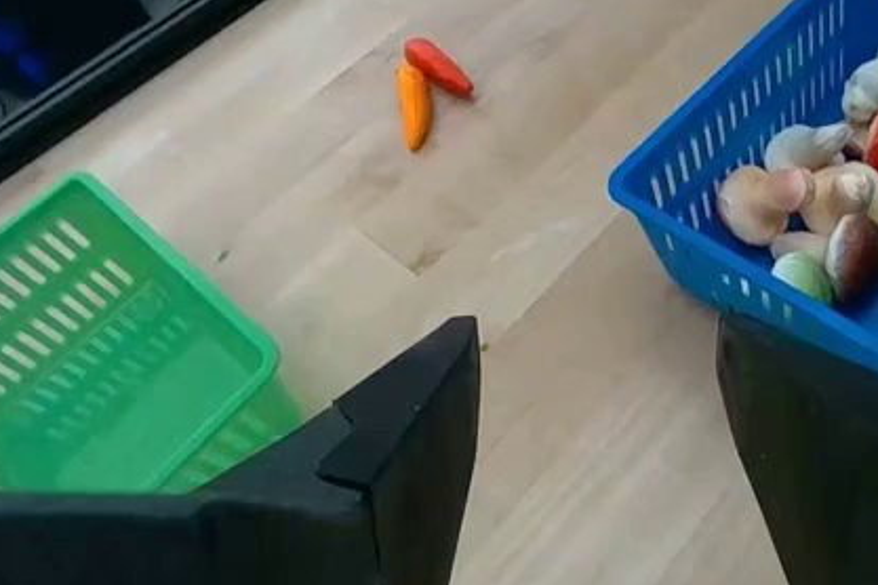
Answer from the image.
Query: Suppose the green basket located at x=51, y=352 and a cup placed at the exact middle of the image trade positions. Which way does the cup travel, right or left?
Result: Left
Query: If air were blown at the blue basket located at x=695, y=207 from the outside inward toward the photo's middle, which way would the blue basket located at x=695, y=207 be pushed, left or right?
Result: Left
